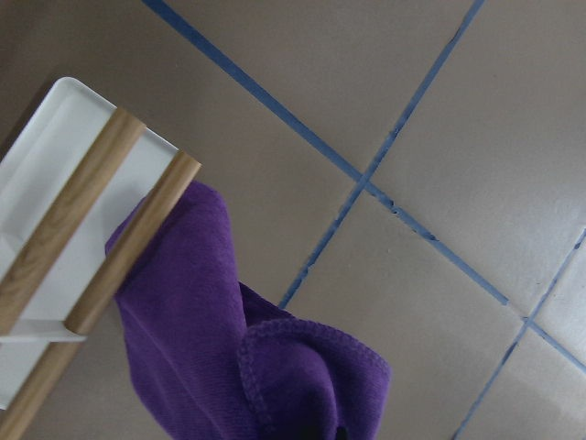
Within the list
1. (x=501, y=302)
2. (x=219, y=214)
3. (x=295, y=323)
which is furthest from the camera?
(x=501, y=302)

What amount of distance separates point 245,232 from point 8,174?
0.187m

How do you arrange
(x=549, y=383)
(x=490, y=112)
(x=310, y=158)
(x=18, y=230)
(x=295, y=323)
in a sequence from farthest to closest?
(x=549, y=383) > (x=490, y=112) > (x=310, y=158) > (x=18, y=230) > (x=295, y=323)

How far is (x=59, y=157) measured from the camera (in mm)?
309

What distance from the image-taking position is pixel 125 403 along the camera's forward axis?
15.23 inches

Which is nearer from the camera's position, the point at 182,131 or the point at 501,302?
the point at 182,131

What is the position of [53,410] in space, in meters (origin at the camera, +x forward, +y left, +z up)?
(0.359, 0.203, -0.159)

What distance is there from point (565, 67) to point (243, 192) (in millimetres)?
439

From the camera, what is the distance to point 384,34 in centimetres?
39.9

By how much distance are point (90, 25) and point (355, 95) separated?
22.9cm

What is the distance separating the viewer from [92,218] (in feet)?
1.086

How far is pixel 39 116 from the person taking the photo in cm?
29.4

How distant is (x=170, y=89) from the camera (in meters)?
0.330

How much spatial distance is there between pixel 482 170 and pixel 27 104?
463mm

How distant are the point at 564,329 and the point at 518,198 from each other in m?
0.296

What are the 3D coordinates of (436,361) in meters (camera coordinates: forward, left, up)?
(0.569, -0.191, -0.186)

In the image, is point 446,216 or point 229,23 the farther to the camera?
point 446,216

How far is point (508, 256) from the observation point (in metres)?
0.576

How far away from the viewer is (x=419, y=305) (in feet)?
1.723

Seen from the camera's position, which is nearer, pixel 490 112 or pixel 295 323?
pixel 295 323

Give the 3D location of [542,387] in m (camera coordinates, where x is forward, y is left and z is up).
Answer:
(0.718, -0.421, -0.279)

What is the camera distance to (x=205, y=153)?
356mm

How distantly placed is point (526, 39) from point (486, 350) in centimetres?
41.4
